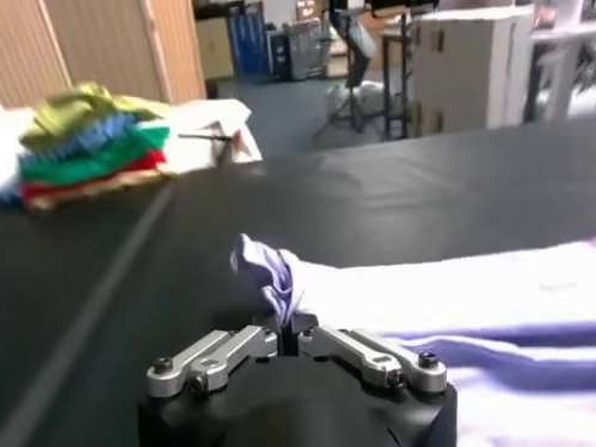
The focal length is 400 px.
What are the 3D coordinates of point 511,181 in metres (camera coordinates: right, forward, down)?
(0.225, 0.438, -0.044)

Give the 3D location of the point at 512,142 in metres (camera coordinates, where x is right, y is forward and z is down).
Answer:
(0.267, 0.516, -0.100)

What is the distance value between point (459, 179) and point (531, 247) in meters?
0.151

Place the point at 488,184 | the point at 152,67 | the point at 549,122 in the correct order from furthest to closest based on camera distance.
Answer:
the point at 152,67 → the point at 549,122 → the point at 488,184

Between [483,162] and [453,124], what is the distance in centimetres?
136.8

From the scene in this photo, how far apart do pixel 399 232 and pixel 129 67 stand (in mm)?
1929

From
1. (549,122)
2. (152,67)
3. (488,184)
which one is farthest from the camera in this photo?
(152,67)

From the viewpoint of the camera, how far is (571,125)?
514mm

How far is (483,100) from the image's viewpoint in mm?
1418

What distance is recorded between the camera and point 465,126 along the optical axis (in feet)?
5.333

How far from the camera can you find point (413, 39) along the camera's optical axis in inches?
72.62

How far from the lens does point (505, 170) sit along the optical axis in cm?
46.0

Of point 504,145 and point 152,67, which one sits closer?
point 504,145

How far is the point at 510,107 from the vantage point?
1331mm

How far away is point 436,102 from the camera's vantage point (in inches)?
72.50

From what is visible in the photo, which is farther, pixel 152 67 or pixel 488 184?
pixel 152 67

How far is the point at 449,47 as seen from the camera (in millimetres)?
1524

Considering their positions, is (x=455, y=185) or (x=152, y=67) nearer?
(x=455, y=185)

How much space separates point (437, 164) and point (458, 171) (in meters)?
0.040

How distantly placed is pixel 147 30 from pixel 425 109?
4.577 feet

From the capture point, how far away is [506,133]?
545 millimetres

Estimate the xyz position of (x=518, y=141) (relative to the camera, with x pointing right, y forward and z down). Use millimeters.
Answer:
(274, 515, -102)

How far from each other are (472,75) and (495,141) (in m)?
1.055
